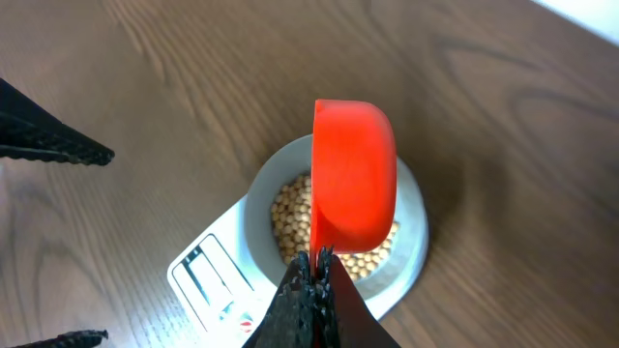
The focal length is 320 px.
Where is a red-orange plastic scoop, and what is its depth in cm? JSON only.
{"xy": [353, 150], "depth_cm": 10.9}
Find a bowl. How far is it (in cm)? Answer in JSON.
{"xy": [288, 163], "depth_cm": 24.4}
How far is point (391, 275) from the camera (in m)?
0.207
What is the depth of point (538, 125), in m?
0.286
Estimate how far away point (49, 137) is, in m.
0.153
